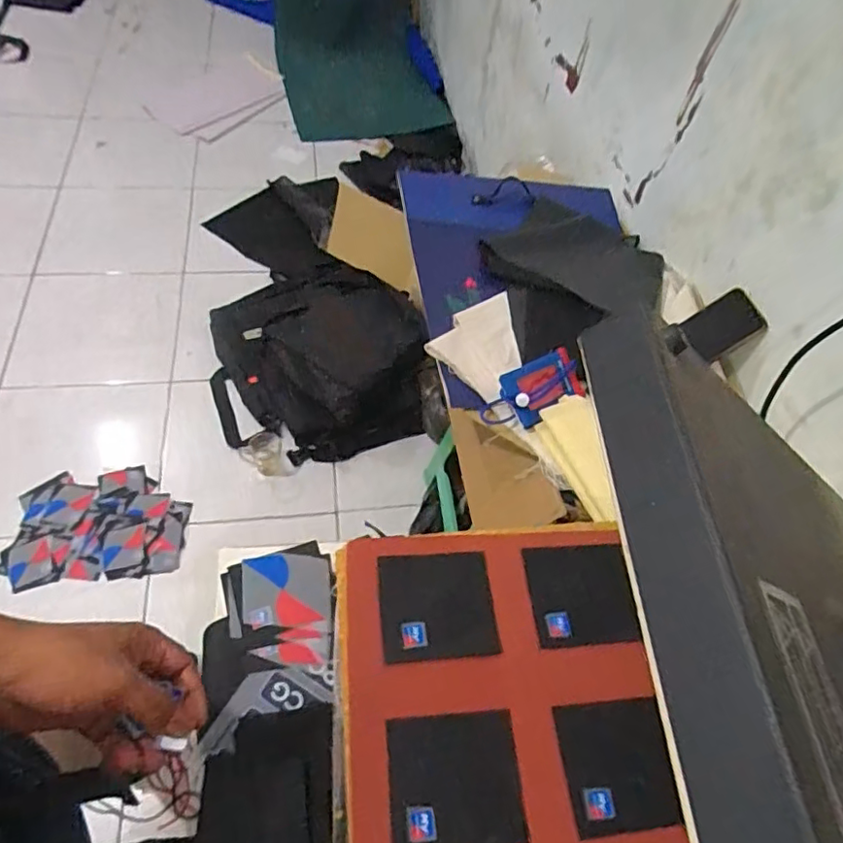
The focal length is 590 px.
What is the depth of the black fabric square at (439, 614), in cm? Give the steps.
Opposite edges: (379, 608), (494, 608)
Real size ≈ 10.0 cm
Apparent size = 494 - 379 = 115 px
Distance = focal length * real size / apparent size = 590 * 10.0 / 115 = 51.3 cm
